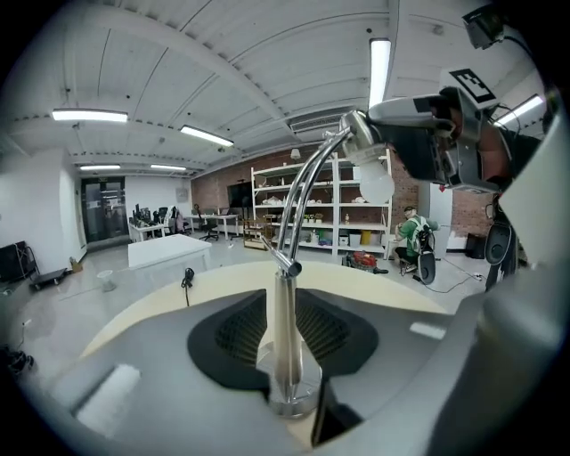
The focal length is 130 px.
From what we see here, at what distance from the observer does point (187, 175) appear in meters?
5.403

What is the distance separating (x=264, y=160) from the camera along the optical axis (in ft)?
12.832

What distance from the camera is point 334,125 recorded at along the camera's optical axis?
2246mm

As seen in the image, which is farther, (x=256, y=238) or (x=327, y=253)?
(x=256, y=238)

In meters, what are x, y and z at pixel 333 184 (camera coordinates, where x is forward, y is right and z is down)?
(2.481, 1.036, -0.797)

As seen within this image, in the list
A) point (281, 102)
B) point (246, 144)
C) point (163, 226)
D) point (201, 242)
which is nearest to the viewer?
point (201, 242)

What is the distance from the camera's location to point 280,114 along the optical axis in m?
2.246

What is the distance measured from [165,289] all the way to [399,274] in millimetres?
2688

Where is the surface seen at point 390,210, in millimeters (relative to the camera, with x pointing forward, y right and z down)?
(2031, 1987, -264)

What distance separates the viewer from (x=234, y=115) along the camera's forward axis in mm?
2248

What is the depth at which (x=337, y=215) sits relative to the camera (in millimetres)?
2542

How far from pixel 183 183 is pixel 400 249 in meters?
7.998

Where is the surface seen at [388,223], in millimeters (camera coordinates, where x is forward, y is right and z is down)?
(2084, 1986, -22)

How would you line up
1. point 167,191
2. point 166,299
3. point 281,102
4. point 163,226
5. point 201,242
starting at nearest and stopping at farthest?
point 166,299, point 201,242, point 281,102, point 163,226, point 167,191

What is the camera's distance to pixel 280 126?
282.6cm

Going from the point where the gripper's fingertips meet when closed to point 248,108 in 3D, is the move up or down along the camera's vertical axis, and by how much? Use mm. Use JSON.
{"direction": "up", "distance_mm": 2313}

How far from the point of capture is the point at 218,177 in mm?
4944

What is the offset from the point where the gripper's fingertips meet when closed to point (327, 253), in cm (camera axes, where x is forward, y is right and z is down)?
(270.2, 100.8, 56.5)

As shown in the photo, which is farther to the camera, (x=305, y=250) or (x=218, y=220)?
(x=218, y=220)

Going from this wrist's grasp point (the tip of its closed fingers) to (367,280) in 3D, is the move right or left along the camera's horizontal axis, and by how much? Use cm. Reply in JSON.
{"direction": "right", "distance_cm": 33.9}

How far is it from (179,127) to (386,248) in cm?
510.0

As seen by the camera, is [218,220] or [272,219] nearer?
[272,219]

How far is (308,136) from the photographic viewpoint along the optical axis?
9.121ft

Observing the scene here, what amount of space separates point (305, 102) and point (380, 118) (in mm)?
2878

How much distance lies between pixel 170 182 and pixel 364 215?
736.4 centimetres

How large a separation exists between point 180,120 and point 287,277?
359.3 cm

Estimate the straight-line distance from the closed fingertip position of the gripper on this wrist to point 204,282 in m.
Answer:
0.548
